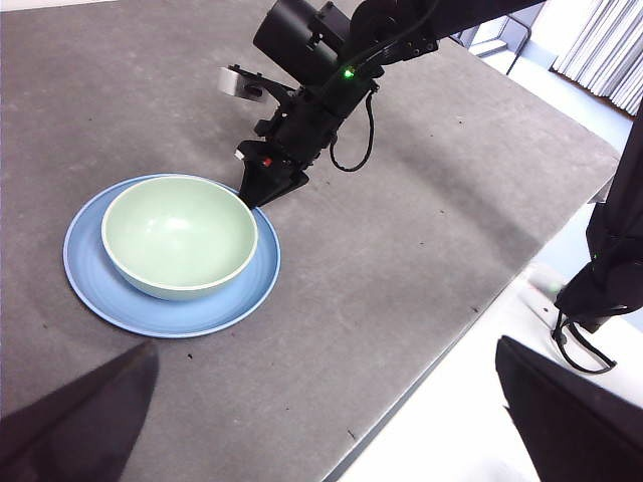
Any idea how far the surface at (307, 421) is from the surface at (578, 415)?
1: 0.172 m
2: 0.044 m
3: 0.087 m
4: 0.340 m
4

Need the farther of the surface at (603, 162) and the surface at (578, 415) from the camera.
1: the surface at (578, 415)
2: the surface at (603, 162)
2

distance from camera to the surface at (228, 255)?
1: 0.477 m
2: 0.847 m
1

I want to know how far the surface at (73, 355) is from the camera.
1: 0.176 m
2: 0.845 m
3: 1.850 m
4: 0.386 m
4

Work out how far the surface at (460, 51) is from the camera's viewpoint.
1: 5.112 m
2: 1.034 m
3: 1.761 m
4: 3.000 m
2

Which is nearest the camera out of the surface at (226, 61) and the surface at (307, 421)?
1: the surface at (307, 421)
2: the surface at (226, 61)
1

